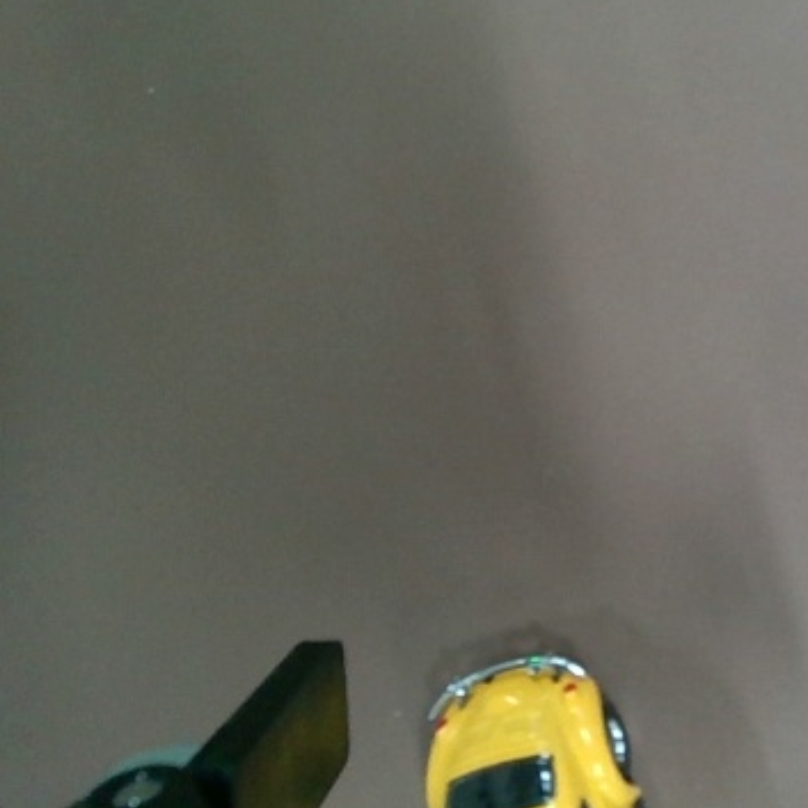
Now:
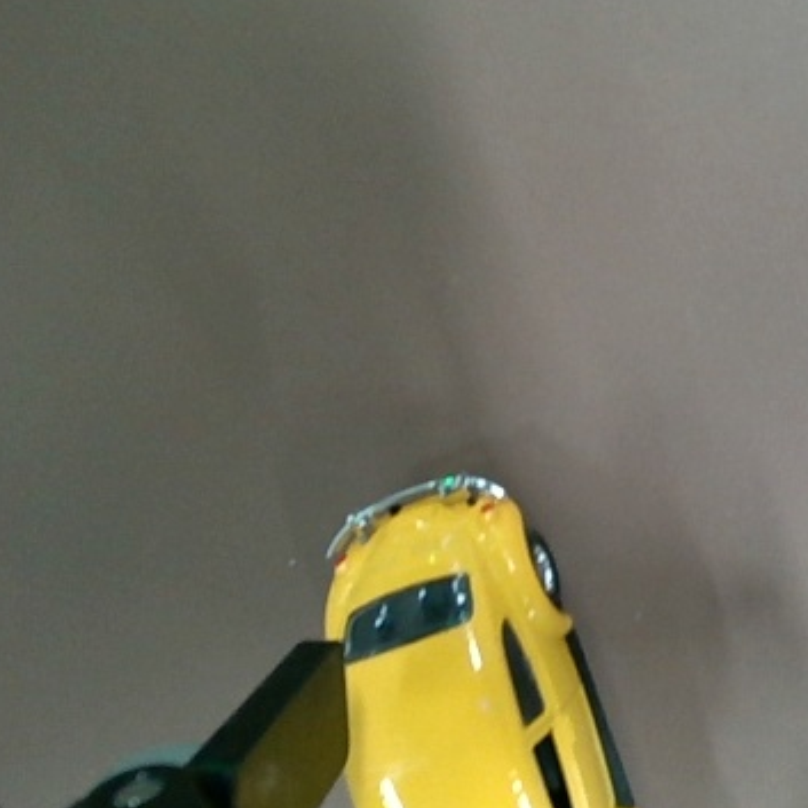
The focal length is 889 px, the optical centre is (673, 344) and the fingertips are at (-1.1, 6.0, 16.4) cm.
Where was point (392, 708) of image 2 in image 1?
out of view
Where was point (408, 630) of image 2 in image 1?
[499, 805]
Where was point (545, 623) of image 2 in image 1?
[616, 795]
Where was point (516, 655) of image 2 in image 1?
out of view
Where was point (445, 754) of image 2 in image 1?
out of view
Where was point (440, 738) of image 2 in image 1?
out of view
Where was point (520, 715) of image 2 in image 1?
out of view
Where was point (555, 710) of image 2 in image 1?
out of view
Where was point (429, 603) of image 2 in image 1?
[517, 780]
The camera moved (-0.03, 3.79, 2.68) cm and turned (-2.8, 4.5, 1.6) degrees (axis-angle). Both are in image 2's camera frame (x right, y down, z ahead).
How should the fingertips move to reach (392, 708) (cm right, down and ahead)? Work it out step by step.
In image 1: out of view, so can't triangulate
Depth ≈ 16.0 cm
Right of the camera = (x - centre x) × depth / focal length = (392 - 673) × 16.0 / 889 = -5.1 cm
Down from the camera = (y - centre y) × depth / focal length = (708 - 344) × 16.0 / 889 = 6.6 cm
From the fingertips = (right, down, depth) - fingertips = (-5.1, 6.6, 16.0) - (-1.1, 6.0, 16.4) = (-4.0, 0.6, -0.4) cm
Between the fingers? maybe
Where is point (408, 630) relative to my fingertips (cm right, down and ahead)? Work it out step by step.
In image 1: (499, 805)
Lens distortion: small
Corrected for the turn = (499, 805) rotated by (2.8, -4.5, -1.6) degrees = (443, 764)
Parallax in y = 764 - 630 = 134 px
Pixels from centre = 764 - 344 = 420 px
Depth = (focal length × move down - pixels from centre × move ahead) / parallax = (889 × 3.79 - 420 × 2.68) / 134 = (3369.31 - 1125.6) / 134 = 2243.71 / 134 = 16.7 cm
Right of the camera = (x - centre x) × depth / focal length = (408 - 673) × 16.7 / 889 = -5.0 cm
Down from the camera = (y - centre y) × depth / focal length = (630 - 344) × 16.7 / 889 = 5.4 cm
From the fingertips = (right, down, depth) - fingertips = (-5.0, 5.4, 16.7) - (-1.1, 6.0, 16.4) = (-3.9, -0.6, 0.3) cm
Between the fingers? maybe
